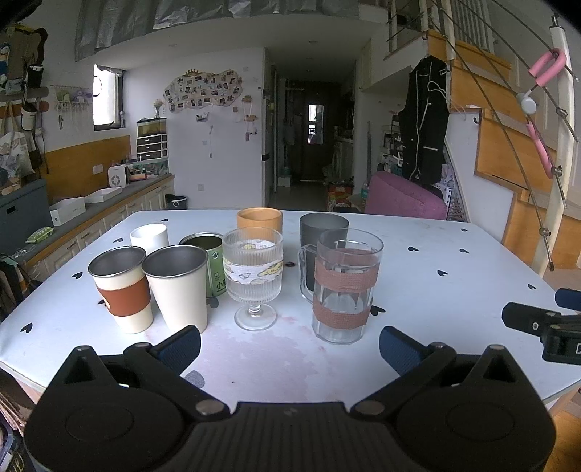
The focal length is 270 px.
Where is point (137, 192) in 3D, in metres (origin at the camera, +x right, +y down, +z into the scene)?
(-1.394, -0.656, 2.121)

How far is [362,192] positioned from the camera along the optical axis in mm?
2754

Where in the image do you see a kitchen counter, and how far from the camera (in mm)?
(90, 203), 1793 mm

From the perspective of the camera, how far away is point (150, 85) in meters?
2.34

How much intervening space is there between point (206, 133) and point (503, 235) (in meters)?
2.92

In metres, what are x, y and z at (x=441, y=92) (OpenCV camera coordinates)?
(0.649, -0.744, 0.860)

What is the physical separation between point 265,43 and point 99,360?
3010mm

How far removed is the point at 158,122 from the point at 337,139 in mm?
2696

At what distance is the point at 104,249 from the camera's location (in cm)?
55.4

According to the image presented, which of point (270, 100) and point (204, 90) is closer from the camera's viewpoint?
point (204, 90)

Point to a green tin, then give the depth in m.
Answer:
[216, 272], 0.396 m

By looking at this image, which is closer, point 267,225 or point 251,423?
point 251,423

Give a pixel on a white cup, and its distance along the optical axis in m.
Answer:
(149,236), 0.369 m

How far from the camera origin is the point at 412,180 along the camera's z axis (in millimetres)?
1260

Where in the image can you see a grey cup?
[322,226]

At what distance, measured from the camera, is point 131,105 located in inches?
95.97

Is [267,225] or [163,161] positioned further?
[163,161]

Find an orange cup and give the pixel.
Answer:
(259, 219)

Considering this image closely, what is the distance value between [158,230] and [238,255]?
20.0cm

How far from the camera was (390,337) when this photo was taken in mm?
126

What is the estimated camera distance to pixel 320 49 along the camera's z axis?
2.22m

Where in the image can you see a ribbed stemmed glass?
(254, 279)

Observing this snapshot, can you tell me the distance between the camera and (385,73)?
1535mm
